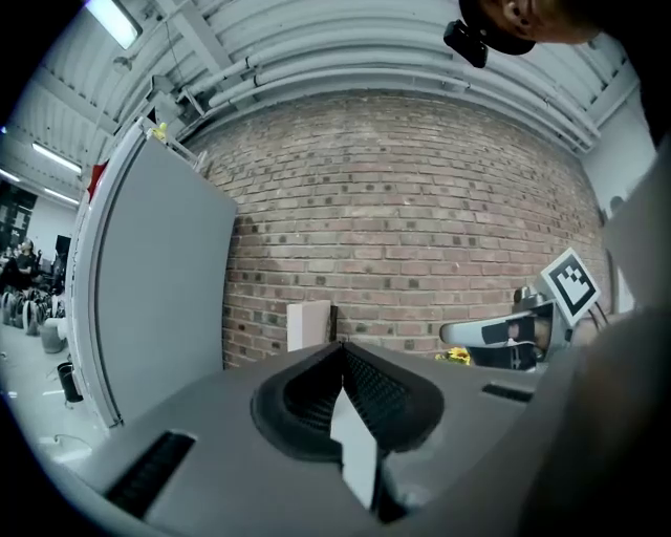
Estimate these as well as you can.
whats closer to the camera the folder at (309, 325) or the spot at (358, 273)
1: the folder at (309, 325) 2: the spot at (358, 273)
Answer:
1
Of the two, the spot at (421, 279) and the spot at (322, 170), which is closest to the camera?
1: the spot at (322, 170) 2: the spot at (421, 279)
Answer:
2
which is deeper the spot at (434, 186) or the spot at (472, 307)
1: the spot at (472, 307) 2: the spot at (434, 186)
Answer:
2
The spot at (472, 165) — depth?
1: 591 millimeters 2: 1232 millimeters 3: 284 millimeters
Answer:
1
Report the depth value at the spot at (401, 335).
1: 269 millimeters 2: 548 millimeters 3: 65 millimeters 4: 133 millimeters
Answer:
2
